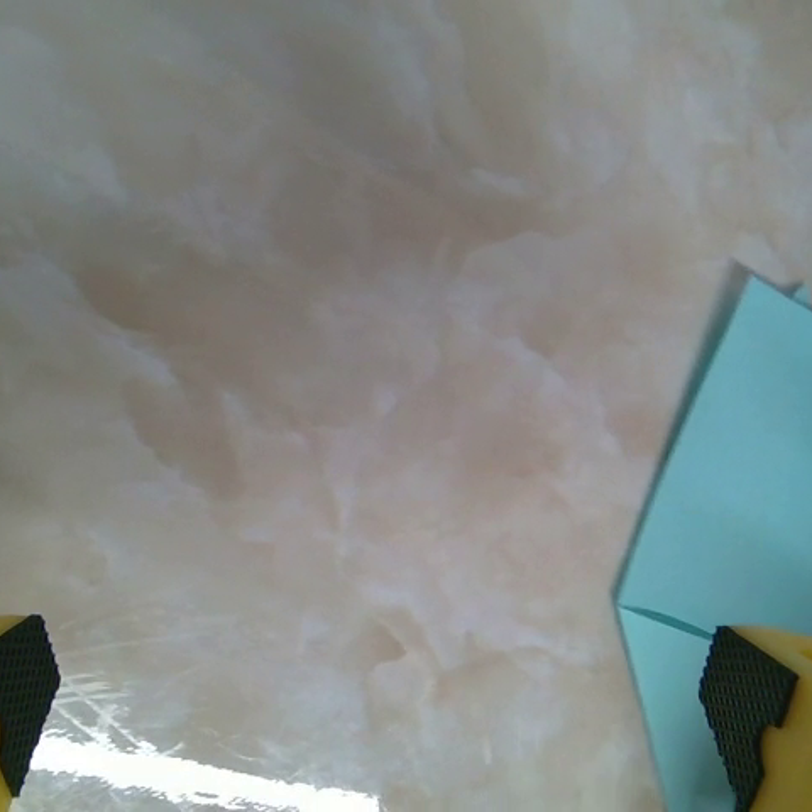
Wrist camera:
**Question:** Along the approach axis, how far is the paper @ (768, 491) ahead of the jaws (cm)?
**Answer:** 10.1

**Question:** How far left or right of the fingertips is the paper (cm)? Count left as positive.
**Answer:** -11.8

